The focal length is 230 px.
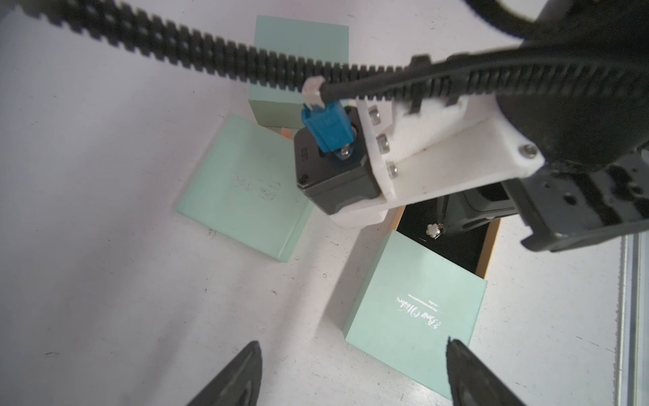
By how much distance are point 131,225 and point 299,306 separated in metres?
0.17

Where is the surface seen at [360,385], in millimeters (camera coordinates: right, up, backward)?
(23, -142, -194)

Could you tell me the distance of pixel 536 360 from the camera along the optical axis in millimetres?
213

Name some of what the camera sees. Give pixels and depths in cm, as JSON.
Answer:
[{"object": "open drawer", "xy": [466, 250], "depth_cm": 22.3}]

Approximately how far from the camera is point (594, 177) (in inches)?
3.41

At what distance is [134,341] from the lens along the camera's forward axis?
0.609ft

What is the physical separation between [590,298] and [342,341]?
0.842 ft

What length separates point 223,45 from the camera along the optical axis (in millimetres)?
63

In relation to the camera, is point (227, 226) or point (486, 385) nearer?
point (486, 385)

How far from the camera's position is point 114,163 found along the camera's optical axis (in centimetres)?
21.7

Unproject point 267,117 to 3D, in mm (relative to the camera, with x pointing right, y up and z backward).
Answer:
(-62, 81, -214)

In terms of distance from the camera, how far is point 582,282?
23.3 cm

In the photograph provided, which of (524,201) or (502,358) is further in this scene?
(502,358)

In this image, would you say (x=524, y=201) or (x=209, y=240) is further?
(x=209, y=240)

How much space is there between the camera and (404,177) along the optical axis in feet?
0.31

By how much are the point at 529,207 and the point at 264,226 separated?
0.506ft

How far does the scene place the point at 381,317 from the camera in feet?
0.58

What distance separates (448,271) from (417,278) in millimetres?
27
